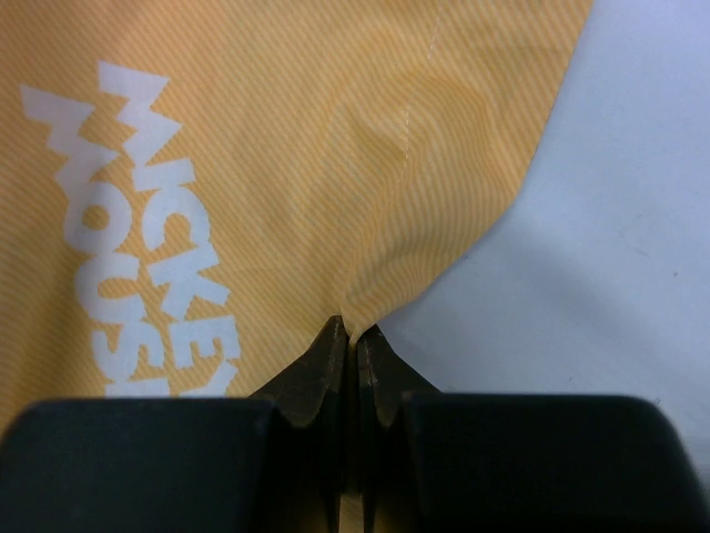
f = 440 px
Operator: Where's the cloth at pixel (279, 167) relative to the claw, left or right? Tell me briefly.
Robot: The cloth at pixel (279, 167)? left.
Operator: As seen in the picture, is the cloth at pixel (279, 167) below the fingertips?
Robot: No.
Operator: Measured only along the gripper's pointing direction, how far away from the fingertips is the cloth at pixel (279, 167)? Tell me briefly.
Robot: About 0.035m along the axis.
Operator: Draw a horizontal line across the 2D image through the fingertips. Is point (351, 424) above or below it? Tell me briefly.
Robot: Point (351, 424) appears below the fingertips in the 2D image.
